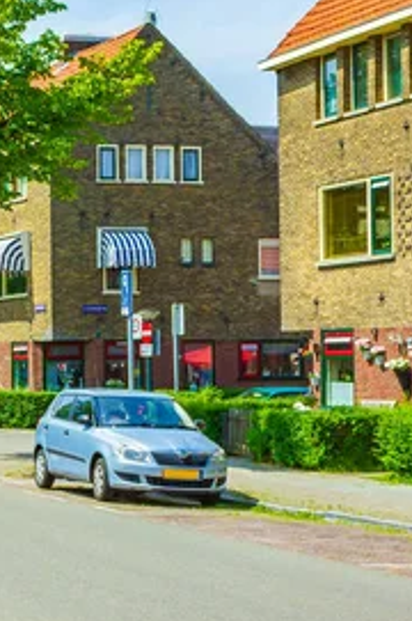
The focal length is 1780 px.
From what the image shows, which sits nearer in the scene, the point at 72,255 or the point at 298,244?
the point at 298,244

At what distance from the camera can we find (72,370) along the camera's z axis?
53.5 meters

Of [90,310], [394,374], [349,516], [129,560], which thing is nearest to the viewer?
[129,560]

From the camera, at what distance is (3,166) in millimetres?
30682

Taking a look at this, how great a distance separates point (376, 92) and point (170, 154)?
73.7ft

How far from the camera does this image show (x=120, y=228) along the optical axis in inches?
2143

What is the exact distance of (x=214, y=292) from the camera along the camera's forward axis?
2215 inches

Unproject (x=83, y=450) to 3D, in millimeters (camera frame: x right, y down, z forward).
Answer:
(-1638, 1869, 23906)

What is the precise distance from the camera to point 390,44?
33681mm

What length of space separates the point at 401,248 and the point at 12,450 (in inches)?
346

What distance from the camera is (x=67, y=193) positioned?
104ft

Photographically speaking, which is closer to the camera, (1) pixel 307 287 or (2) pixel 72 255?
(1) pixel 307 287

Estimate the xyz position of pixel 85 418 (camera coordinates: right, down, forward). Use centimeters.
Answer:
(-163, 146, 2423)

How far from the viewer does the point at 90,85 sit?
100ft

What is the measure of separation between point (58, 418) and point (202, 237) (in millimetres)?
31358

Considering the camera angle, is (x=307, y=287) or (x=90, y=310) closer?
(x=307, y=287)

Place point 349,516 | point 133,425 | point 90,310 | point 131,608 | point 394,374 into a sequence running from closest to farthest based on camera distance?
point 131,608 → point 349,516 → point 133,425 → point 394,374 → point 90,310

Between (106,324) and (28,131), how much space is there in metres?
23.2

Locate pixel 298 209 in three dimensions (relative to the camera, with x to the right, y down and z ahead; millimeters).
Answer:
(1928, -2094, 37029)

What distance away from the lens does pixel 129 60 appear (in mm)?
31272

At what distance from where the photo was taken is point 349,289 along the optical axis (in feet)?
115

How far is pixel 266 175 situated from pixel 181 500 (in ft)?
112

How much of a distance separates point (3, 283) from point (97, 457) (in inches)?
1328
